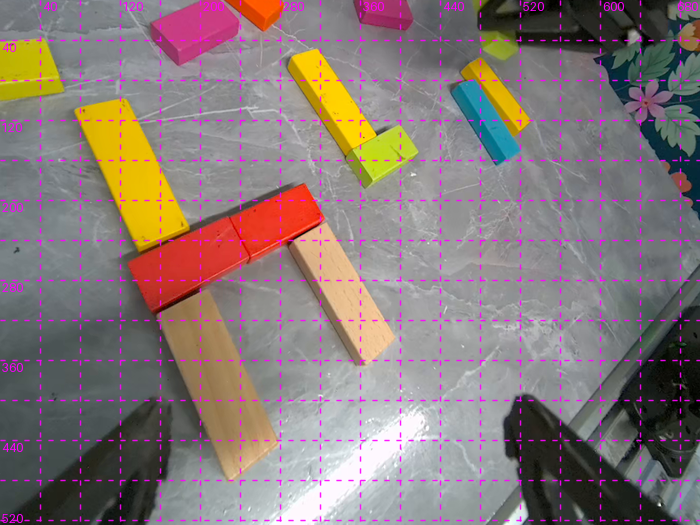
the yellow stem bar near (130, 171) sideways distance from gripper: Left 130 mm.
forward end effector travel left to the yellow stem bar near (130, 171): 135 mm.
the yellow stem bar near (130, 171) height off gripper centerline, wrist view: Up 15 mm.
